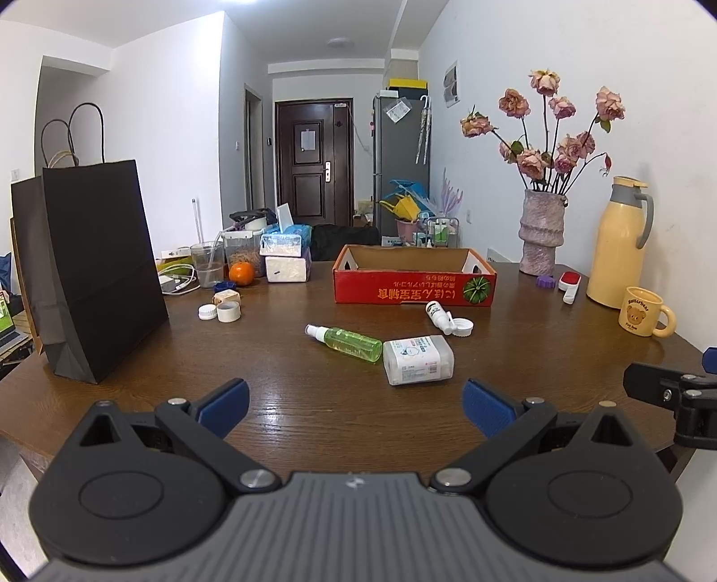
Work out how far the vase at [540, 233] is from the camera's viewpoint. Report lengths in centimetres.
81.3 centimetres

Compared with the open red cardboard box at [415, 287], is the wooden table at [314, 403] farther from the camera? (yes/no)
No

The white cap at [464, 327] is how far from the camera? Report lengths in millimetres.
550 millimetres

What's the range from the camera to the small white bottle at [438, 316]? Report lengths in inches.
22.6 inches

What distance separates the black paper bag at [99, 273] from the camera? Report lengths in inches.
16.3 inches

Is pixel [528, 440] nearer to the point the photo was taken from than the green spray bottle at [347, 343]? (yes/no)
Yes

